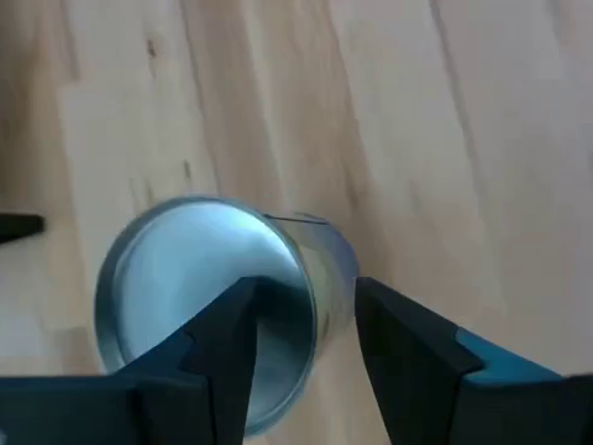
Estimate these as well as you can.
**Relative to the camera, is pixel (174, 167) farther off than pixel (397, 281)?
a. No b. Yes**
b

**What distance is pixel (69, 114) from the camera at?
a. 240 millimeters b. 155 millimeters**
a

**Tell me how far into the scene pixel (182, 282) sits, measured from the camera.
a. 58 millimeters b. 161 millimeters c. 115 millimeters d. 82 millimeters**
c

**Based on this photo, what's the distance between pixel (397, 281) and pixel (349, 331)?
a. 48 millimeters b. 34 millimeters c. 97 millimeters d. 68 millimeters**
b

